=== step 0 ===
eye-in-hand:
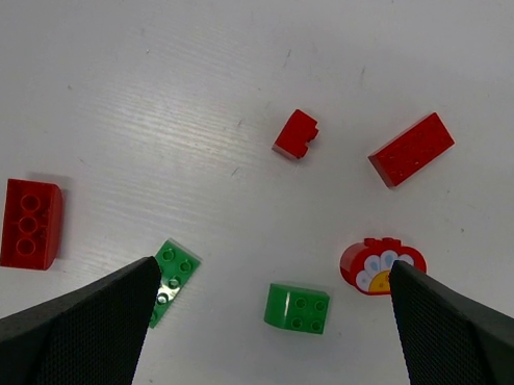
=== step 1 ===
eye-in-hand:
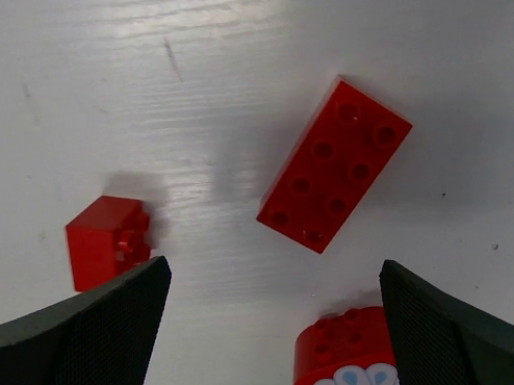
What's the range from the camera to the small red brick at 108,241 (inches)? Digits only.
6.2
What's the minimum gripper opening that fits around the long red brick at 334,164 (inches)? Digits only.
1.2
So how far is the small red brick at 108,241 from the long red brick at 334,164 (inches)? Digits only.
3.6
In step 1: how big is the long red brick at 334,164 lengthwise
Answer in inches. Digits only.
2.4
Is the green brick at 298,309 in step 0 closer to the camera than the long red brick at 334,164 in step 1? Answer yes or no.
No.
